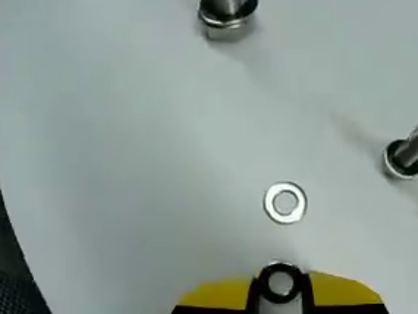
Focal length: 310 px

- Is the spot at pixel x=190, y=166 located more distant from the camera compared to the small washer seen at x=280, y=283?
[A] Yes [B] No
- A
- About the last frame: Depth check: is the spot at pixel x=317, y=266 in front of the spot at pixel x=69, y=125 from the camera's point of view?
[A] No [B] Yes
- B
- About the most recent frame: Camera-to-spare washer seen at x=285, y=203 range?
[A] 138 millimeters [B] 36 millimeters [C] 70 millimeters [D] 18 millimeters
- A
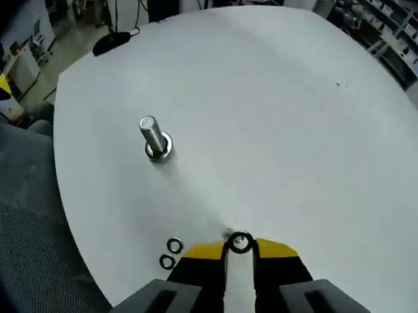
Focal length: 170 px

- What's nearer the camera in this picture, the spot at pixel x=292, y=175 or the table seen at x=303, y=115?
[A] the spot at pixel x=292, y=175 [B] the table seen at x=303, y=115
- A
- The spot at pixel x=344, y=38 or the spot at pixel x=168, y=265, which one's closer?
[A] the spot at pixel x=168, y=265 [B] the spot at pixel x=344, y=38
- A
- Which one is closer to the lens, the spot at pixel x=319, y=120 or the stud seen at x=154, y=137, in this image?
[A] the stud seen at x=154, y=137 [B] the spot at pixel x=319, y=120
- A
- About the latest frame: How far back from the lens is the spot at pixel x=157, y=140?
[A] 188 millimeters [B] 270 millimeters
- A
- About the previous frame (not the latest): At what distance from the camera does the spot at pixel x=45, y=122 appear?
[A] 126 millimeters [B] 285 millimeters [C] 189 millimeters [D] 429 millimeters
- C
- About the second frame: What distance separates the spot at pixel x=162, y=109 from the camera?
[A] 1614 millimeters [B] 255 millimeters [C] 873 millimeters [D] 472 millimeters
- B
